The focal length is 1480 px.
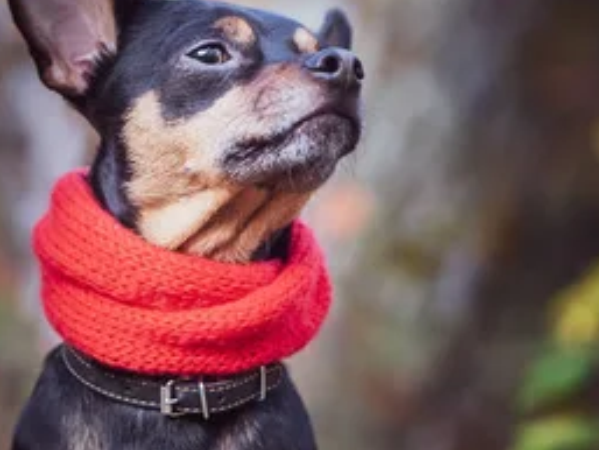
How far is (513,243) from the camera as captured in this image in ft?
19.2

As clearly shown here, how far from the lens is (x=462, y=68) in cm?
623

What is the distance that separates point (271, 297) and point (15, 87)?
4.05 m

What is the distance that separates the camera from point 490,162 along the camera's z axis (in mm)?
6081

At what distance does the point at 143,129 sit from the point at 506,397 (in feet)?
11.6

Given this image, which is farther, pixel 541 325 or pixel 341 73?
pixel 541 325

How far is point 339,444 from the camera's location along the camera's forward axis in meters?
8.49

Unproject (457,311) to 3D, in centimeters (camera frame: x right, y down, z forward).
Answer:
(64, 35, 604)

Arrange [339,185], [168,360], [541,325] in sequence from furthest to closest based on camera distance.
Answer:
1. [339,185]
2. [541,325]
3. [168,360]

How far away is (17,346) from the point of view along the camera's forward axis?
21.0 ft

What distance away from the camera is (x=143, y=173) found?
2.46 meters

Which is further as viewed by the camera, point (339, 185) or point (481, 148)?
point (339, 185)

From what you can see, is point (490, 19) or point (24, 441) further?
point (490, 19)

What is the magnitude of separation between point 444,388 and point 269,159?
3.74 m

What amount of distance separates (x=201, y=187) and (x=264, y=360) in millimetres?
299

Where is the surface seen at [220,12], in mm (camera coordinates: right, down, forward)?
(-136, -364, 2519)

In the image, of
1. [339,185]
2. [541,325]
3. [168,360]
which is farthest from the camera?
[339,185]

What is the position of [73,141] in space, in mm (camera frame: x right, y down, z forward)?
(-949, -352, 6162)

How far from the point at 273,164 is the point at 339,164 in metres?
0.17

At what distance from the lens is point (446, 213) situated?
6.29 meters

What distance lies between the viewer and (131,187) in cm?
247

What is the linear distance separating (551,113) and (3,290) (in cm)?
263

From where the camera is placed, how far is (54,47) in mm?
2533
